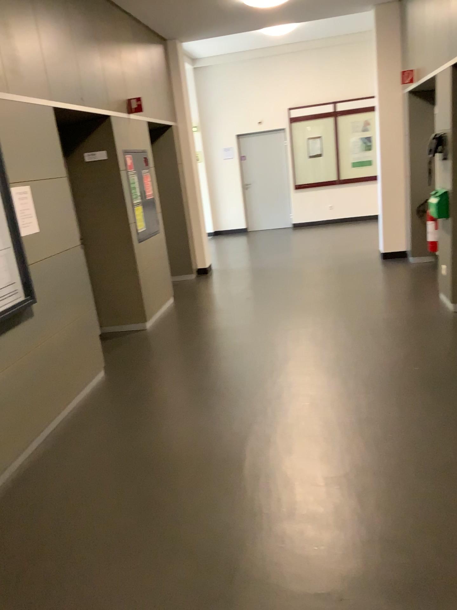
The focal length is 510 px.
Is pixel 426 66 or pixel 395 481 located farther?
pixel 426 66

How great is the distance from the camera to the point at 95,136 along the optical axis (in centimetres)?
475

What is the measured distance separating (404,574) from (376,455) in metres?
0.79

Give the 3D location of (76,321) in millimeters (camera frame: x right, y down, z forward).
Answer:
(-1142, 176, 3816)

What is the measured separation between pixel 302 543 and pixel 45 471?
1534 millimetres

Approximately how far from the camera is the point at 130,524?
236cm

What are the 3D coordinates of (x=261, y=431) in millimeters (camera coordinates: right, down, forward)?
(206, 796, 3027)

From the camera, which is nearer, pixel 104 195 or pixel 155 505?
pixel 155 505

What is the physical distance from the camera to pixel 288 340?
439 centimetres

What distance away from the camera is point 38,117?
135 inches

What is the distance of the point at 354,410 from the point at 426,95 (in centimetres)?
337

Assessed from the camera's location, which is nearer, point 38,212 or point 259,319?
point 38,212

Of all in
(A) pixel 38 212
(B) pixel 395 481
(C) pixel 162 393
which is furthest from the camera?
(C) pixel 162 393

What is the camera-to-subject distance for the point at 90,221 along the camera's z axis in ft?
16.0

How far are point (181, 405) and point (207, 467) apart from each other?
2.59 feet

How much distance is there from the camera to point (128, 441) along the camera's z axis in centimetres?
309

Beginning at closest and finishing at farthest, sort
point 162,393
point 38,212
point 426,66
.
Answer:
1. point 38,212
2. point 162,393
3. point 426,66

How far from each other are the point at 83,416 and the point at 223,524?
155cm

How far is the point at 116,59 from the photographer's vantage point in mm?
4898

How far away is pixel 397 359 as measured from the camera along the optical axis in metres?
3.77

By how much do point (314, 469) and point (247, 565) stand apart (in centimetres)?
70

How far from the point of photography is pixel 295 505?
2.36 m

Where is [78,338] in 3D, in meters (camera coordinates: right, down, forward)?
(-1.13, 0.30, 3.83)
